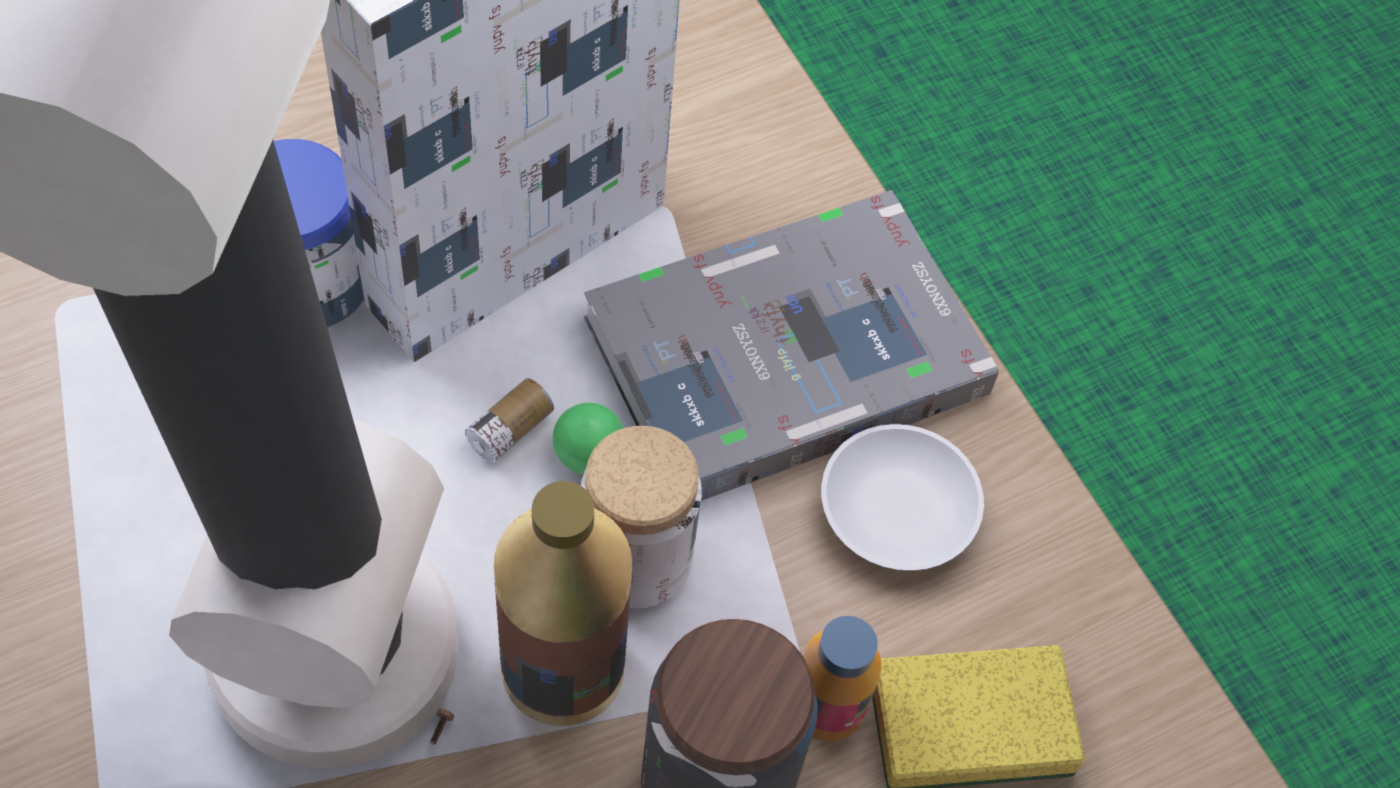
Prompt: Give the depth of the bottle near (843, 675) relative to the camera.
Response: 1.00 m

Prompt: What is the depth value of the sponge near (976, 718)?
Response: 1.05 m

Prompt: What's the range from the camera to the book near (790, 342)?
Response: 1.16 m

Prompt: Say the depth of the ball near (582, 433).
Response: 1.11 m

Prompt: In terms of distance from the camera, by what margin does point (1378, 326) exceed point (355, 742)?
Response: 1.20 m

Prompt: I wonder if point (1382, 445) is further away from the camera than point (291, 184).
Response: yes

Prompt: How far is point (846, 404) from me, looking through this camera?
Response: 1.14 m

